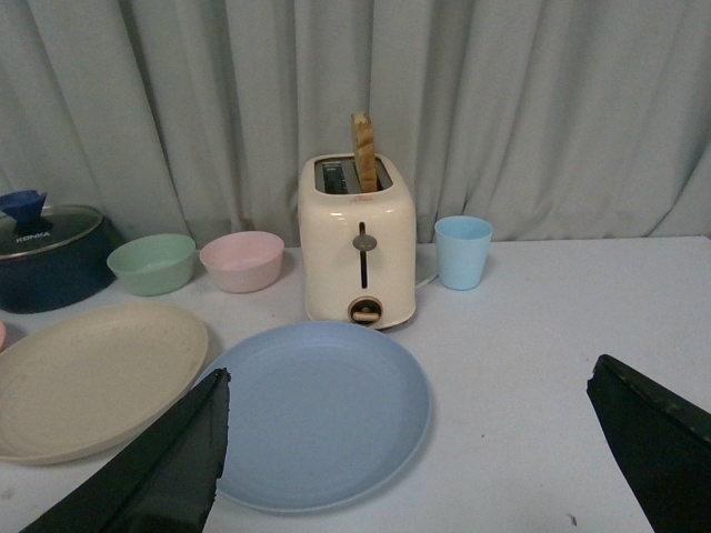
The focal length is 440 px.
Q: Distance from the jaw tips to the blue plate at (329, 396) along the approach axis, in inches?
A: 9.6 inches
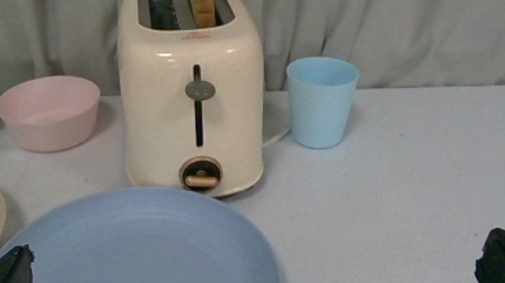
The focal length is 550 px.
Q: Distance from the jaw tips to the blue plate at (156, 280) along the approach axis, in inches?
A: 9.6 inches
